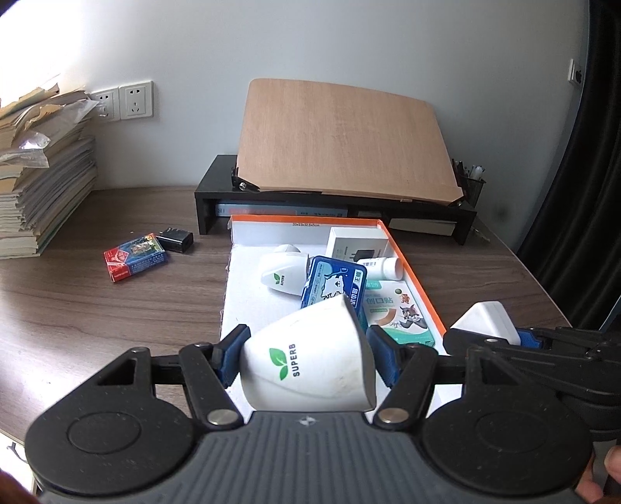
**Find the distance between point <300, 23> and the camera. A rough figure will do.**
424 millimeters, roughly.

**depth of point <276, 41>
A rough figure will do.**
445 millimeters or so.

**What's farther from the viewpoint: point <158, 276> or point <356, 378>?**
Point <158, 276>, it's more distant.

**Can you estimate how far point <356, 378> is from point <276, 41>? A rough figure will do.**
It's about 599 millimeters.

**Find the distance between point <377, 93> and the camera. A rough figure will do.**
515 millimeters or so.

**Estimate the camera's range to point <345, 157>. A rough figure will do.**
I'd say 451 millimeters.

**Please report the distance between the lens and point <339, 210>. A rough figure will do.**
About 511 millimeters from the camera.

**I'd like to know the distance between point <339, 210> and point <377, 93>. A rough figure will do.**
Straight line: 274 millimeters.

